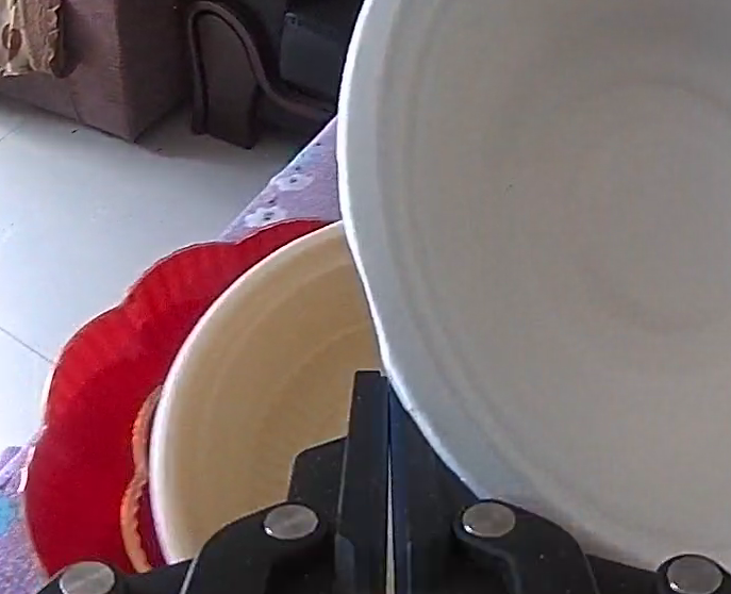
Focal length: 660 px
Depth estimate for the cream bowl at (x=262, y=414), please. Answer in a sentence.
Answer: The distance from the camera to the cream bowl at (x=262, y=414) is 16.5 cm.
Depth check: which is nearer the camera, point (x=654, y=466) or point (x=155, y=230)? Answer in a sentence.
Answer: In the depth comparison of point (x=654, y=466) and point (x=155, y=230), the closer one is point (x=654, y=466).
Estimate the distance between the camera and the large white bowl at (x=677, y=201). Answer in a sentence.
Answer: In camera coordinates, the large white bowl at (x=677, y=201) has a depth of 14.0 cm.
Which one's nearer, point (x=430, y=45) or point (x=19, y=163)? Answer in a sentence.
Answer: For point (x=430, y=45) versus point (x=19, y=163), closer to the camera is point (x=430, y=45).
